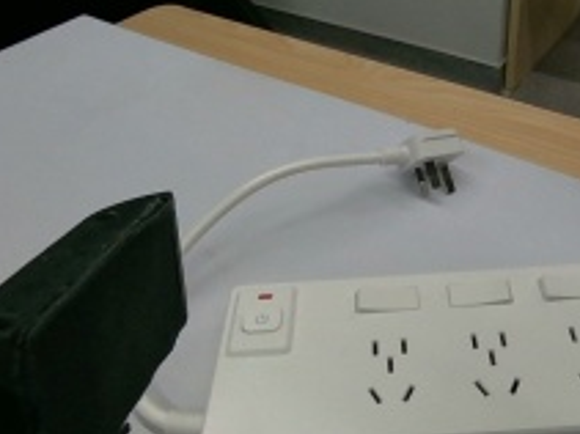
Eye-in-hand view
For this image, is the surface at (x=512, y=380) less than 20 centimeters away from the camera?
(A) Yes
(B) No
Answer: B
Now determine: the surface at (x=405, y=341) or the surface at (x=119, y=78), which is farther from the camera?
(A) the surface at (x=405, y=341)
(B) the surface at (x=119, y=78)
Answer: B
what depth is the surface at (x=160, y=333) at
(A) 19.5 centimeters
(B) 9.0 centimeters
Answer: B
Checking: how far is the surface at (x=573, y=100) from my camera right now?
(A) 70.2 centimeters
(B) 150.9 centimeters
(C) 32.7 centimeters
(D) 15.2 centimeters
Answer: B
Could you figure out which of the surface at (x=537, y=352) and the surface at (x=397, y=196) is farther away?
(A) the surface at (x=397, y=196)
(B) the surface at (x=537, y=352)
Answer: A
